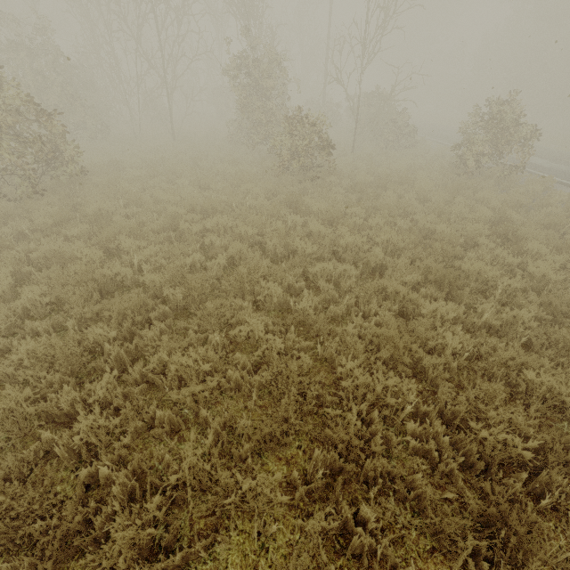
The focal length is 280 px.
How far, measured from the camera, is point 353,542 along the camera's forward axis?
99.8 inches

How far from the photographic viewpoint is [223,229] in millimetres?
7453

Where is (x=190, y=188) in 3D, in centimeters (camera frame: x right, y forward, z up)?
(-336, 1011, 343)

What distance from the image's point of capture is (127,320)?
4.53 metres

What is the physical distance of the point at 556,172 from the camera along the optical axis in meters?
13.9

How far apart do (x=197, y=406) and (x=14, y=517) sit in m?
1.84

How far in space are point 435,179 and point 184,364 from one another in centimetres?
1302

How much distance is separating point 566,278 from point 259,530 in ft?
25.3

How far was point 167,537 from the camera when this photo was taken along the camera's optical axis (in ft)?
8.23

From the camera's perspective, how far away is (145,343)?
171 inches

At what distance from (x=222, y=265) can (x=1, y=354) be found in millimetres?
3775

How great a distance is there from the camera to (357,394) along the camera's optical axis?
11.8 ft

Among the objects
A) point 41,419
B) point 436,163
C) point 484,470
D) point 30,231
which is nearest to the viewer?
point 484,470

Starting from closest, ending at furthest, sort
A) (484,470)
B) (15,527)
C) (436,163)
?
(15,527), (484,470), (436,163)

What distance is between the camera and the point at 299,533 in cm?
276

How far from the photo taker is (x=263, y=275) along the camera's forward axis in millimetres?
5840

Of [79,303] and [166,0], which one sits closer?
[79,303]

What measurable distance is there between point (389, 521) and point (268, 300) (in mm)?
3563

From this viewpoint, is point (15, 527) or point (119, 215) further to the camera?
point (119, 215)

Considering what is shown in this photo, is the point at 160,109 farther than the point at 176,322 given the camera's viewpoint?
Yes

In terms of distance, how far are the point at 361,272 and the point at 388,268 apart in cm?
59

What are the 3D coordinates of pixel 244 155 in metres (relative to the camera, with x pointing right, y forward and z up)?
(-2.08, 14.61, 6.64)

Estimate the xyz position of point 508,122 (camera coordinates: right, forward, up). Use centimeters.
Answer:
(938, 1198, 683)
